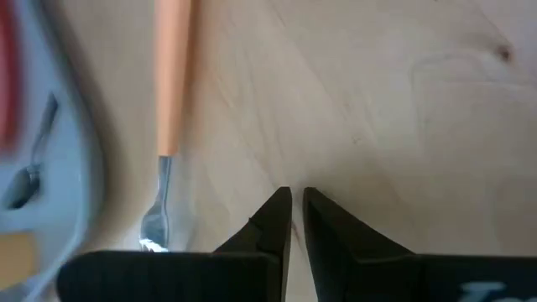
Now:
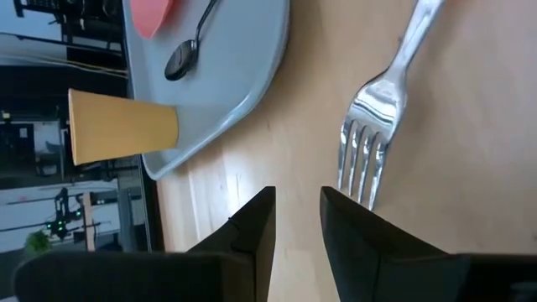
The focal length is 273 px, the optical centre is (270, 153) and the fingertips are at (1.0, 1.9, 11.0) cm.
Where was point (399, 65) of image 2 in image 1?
[161, 201]
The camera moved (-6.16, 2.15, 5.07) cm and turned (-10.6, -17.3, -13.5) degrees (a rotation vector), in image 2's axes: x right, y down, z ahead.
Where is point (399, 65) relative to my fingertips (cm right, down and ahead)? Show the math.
Match in image 1: (161, 201)
Lens distortion: small
Corrected for the turn = (161, 201) rotated by (10.6, 17.3, 13.5) degrees = (247, 133)
Parallax in x = 247 - 399 = -152 px
Pixels from centre = 247 - 270 = -23 px
Depth = (focal length × move right - pixels from centre × move ahead) / parallax = (273 × (-6.16) - (-23) × 5.07) / (-152) = (-1681.68 - (-116.61)) / (-152) = -1565.07 / (-152) = 10.3 cm
Right of the camera = (x - centre x) × depth / focal length = (399 - 270) × 10.3 / 273 = 4.9 cm
Down from the camera = (y - centre y) × depth / focal length = (65 - 153) × 10.3 / 273 = -3.3 cm
From the fingertips = (right, down, depth) - fingertips = (4.9, -3.3, 10.3) - (1.0, 1.9, 11.0) = (3.9, -5.2, -0.7) cm
Is that point where the fingertips would close? no
